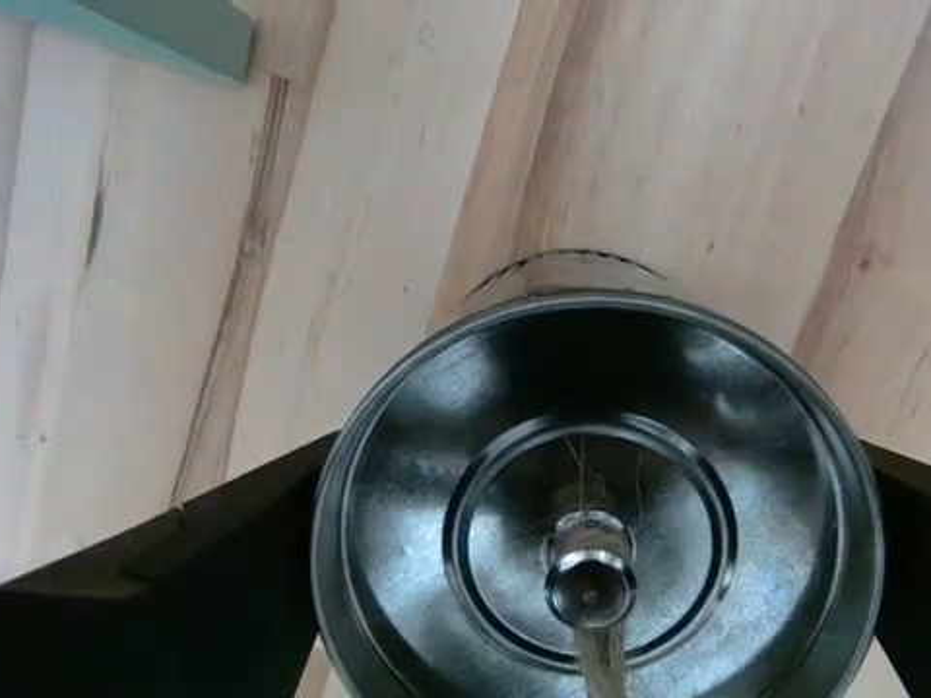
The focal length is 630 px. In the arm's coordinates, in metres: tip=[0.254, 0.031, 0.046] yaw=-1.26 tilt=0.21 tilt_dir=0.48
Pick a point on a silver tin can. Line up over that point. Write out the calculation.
Silver tin can: pixel (586, 524)
Going straight down, the gripper lands at: (590, 464)
Error right in the picture ≈ -0.002 m
Error up in the picture ≈ -0.002 m
Picture right, in the arm's axes = (cos(yaw), sin(yaw)) = (cos(-1.26), sin(-1.26)) = (0.306, -0.952)
Picture up, in the arm's axes = (-sin(yaw), cos(yaw)) = (0.952, 0.306)
Move = error right × picture right + error up × picture up = -0.002 × (0.306, -0.952) + (-0.002) × (0.952, 0.306) = (-0.003, 0.001) m
New position = tip + move = (0.254, 0.031) + (-0.003, 0.001) = (0.251, 0.032) m
Distance to move = √((-0.003)² + 0.001²) = 0.003 m
Lined up to begin with (within 0.02 m)? 0.003 < 0.02, so yes
